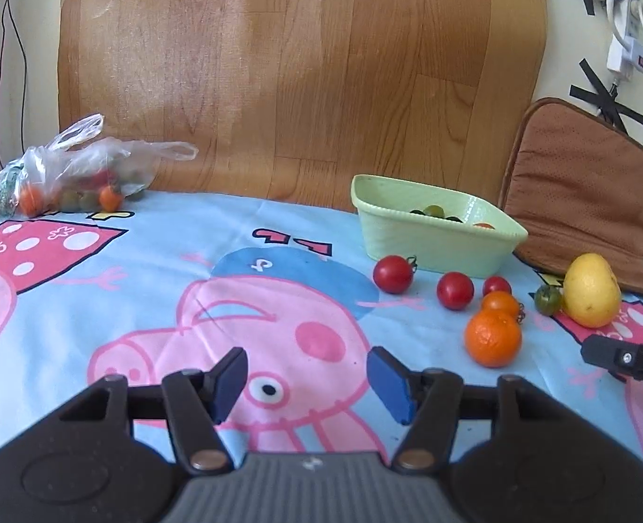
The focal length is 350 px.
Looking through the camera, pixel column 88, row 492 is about 40 mm away.
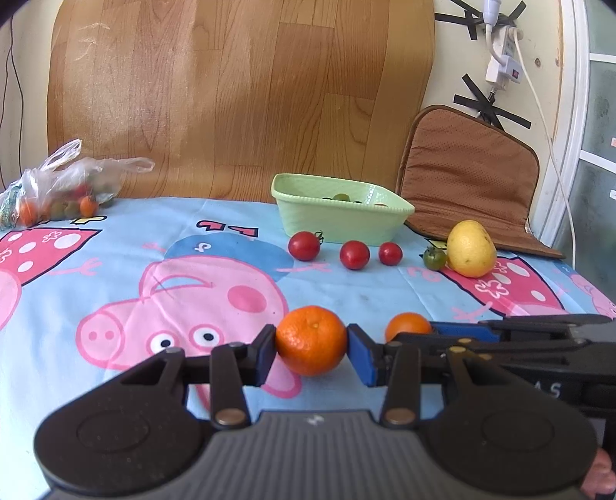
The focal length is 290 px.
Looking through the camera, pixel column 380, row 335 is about 200 mm away.
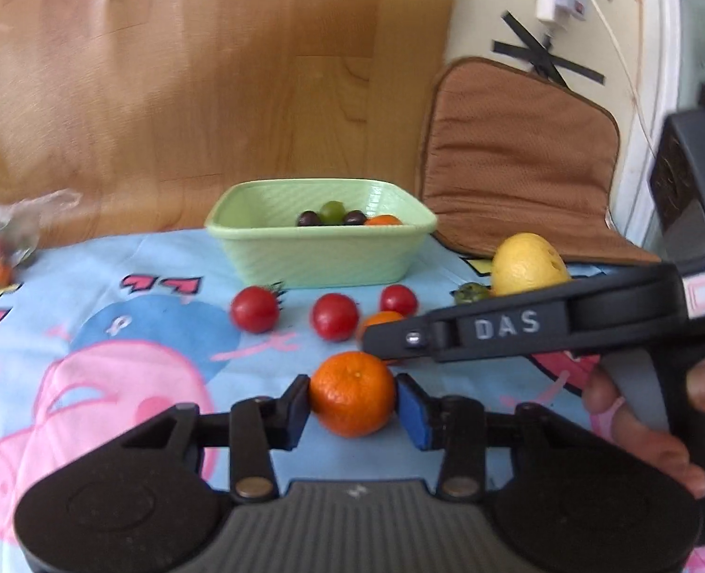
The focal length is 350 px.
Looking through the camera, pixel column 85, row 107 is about 298 mm away.
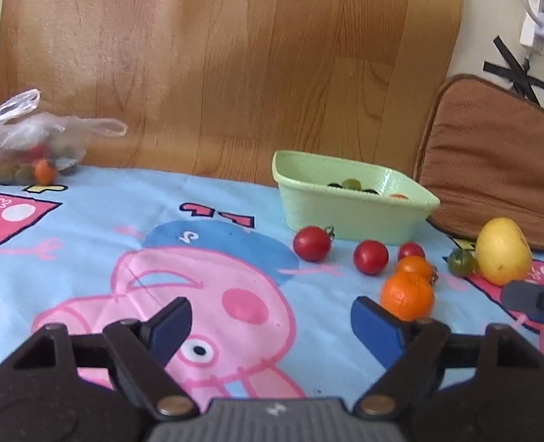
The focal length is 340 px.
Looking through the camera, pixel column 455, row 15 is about 379 mm away.
